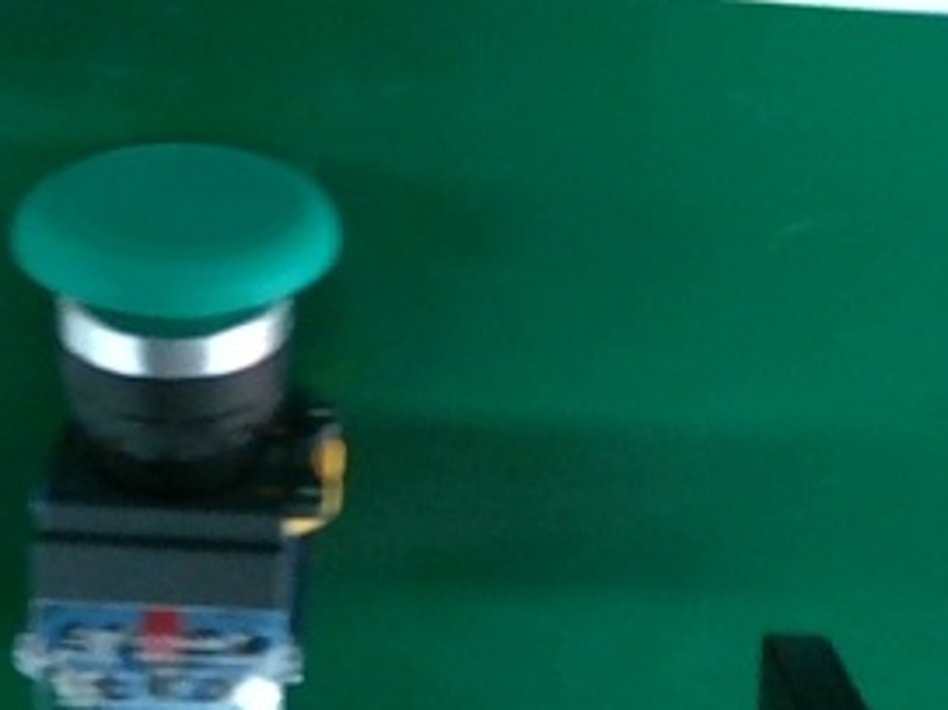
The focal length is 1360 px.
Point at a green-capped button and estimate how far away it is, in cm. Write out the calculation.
Location: (169, 232)
Edges: (12, 234), (337, 234)
Size in the image = 337 - 12 = 325 px
Actual size ≈ 4.1 cm
Depth = focal length * actual size / size in the image = 1360 * 4.1 / 325 = 17.2 cm
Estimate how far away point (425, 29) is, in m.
0.179
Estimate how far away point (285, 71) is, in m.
0.180
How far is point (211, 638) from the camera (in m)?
0.172
